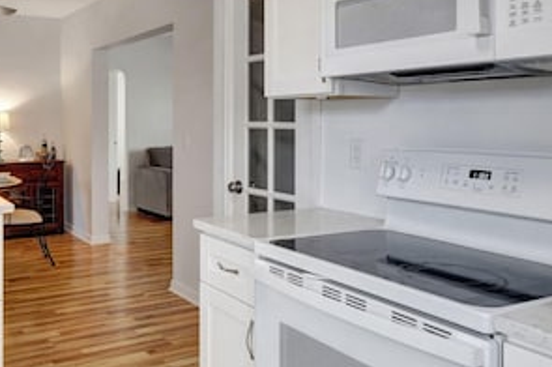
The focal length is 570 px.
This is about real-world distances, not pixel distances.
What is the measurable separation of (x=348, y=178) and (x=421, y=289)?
108cm

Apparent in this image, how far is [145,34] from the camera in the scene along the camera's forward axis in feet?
15.3

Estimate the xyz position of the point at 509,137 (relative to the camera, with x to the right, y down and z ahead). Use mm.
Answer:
(692, -154, 1943)

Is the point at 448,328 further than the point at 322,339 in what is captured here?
No

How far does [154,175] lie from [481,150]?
5655 mm

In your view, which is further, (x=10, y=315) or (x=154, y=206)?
(x=154, y=206)

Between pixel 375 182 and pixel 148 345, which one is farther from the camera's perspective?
pixel 148 345

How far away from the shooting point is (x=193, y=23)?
3926mm

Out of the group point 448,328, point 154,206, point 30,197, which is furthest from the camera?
point 154,206

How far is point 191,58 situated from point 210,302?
2.17m

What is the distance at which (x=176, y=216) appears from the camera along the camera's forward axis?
4246mm

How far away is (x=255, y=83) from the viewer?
3.10m

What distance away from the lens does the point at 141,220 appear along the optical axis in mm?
7162

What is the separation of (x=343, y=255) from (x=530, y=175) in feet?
1.82

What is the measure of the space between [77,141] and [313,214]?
4269 millimetres

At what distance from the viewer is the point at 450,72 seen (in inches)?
74.4

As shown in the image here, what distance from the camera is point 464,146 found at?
2069 mm

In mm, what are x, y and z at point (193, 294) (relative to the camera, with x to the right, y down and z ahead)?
(-595, 772, 4098)

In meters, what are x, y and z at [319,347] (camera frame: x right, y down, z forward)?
(0.10, 0.45, 1.75)

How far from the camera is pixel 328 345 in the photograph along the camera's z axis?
67.2 inches

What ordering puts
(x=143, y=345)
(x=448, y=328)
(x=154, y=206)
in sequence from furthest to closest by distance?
(x=154, y=206) → (x=143, y=345) → (x=448, y=328)

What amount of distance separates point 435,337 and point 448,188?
681 millimetres

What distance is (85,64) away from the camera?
5.74 m
